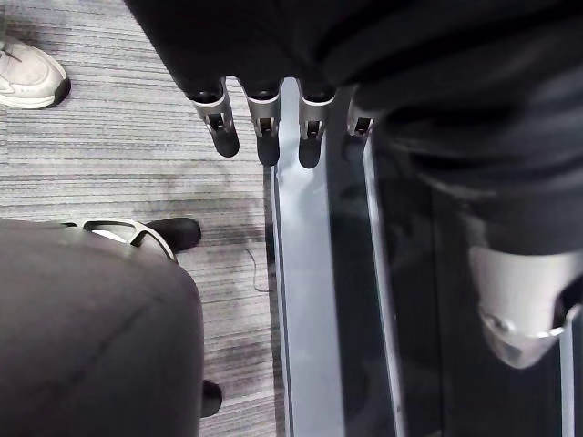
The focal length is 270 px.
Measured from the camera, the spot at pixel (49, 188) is 49.6 cm away.
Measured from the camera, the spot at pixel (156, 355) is 12.3 cm away.
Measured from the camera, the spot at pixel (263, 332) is 59.0 cm away.
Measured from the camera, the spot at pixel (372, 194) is 52.0 cm away.
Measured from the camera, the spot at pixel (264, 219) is 60.1 cm away.
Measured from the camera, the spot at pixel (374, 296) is 51.8 cm away.
